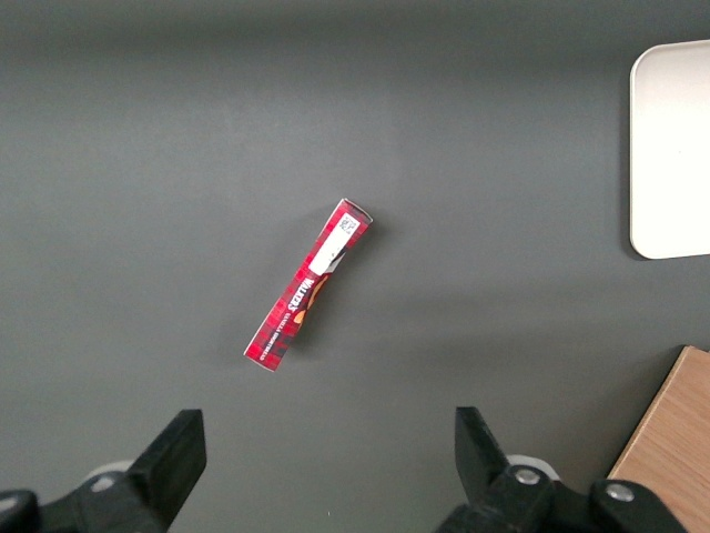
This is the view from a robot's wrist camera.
Q1. Is the distance from the camera to pixel (176,156) greater than the distance to pixel (607,502)? True or false?
A1. True.

Q2. Compute the norm of the vector from pixel (176,156) to pixel (607,502).
A2. Roughly 564 millimeters.

Q3. Let me check the distance from pixel (335,188) to pixel (467,62).
A3. Roughly 220 millimeters.

Q4. Tell me how far into the scene pixel (598,152) sits, measured from the camera.
A4. Roughly 540 millimeters.

Q5. Could you estimate how far pixel (465,249) is from the camera?
A5. Roughly 558 millimeters.

Q6. How far away from the viewer does pixel (467,62) sit?
A6. Roughly 519 millimeters.

Q7. How far is pixel (335,188) from me, looking through this camera?
A7. Roughly 544 millimeters.

